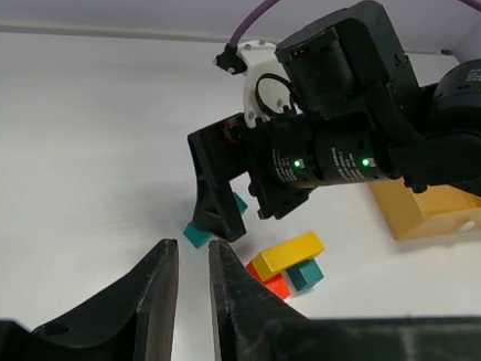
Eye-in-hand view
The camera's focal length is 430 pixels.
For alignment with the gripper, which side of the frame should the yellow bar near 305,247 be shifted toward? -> Left
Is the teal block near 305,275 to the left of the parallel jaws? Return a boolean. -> False
